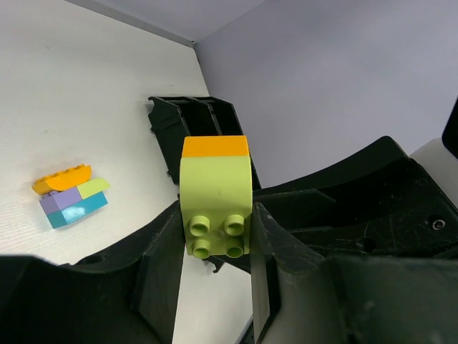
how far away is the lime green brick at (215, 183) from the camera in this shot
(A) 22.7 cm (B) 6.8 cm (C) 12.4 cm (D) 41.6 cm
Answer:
C
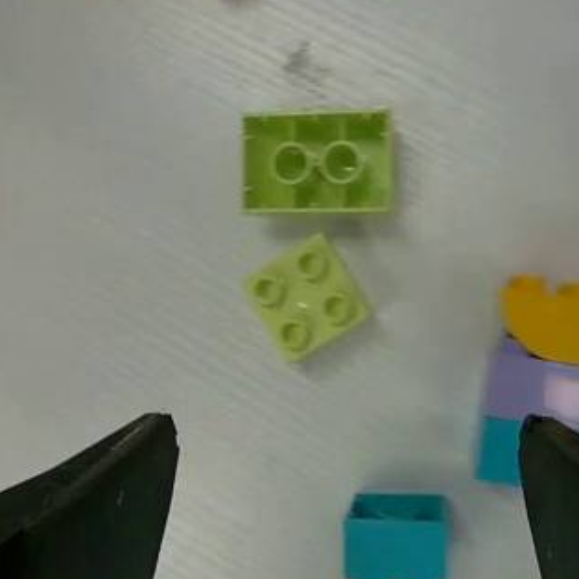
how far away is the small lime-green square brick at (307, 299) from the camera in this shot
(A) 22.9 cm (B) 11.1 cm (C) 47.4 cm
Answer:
A
